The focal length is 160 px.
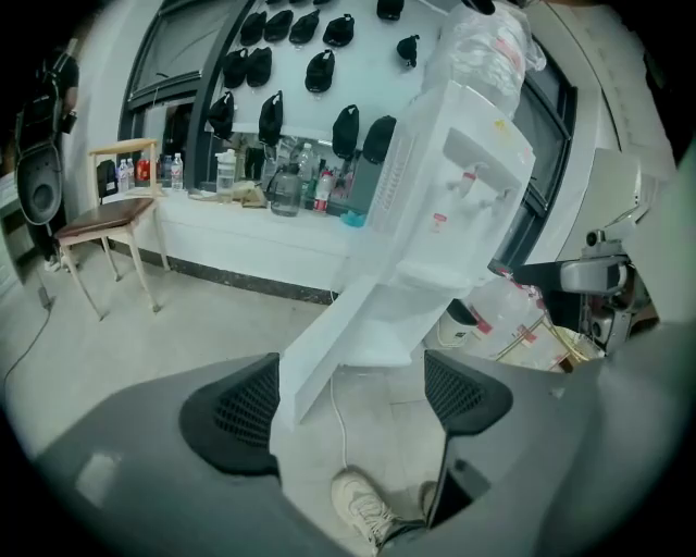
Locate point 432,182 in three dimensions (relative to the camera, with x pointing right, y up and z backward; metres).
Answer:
(0.159, 0.181, -0.273)

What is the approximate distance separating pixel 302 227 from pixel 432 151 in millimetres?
520

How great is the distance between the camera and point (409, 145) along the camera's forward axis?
11.66 inches

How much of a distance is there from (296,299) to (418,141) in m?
0.781

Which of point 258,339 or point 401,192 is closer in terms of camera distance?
point 401,192

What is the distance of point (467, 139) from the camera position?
209mm

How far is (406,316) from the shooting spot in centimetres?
63.5

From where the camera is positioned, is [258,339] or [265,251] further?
[265,251]

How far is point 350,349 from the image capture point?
0.574 metres

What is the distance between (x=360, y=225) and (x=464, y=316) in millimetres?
722

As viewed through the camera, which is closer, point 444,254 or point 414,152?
point 414,152

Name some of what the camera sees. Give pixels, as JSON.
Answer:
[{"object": "tall white water dispenser", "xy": [458, 184]}, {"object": "thin white cable", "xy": [339, 425]}, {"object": "clear plastic water bottle", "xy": [483, 49]}, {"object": "flat white cabinet door", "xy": [339, 337]}, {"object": "cream lace-up shoe", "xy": [364, 507]}]

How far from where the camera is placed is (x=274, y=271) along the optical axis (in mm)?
716

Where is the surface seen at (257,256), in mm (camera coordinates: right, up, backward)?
(-410, 88, -670)

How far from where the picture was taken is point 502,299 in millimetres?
591

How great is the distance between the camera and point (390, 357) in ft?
1.965

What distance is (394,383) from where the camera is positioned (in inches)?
22.04

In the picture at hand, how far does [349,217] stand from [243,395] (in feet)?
2.695
